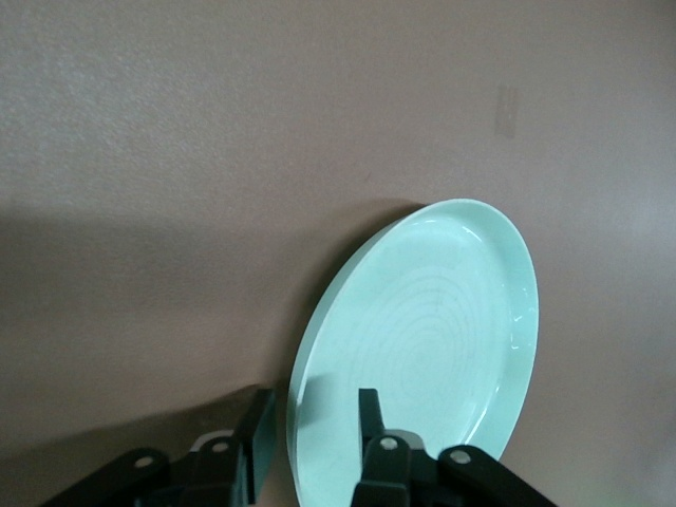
**ok so the spot at (539, 421) and the spot at (89, 152), which one is further away from the camera in this shot**
The spot at (539, 421) is further.

**The spot at (200, 74) — depth (inches)?**
5.0 in.

**Locate the green plate and estimate the distance from the camera (inches).**
(424, 350), 8.3 in

